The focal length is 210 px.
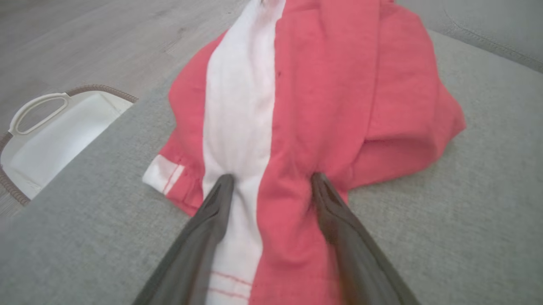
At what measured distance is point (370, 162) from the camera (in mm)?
98

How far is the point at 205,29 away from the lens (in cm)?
82.3

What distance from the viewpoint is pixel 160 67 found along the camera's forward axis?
698 millimetres

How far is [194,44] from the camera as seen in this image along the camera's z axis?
769mm

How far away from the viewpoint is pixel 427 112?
92 mm
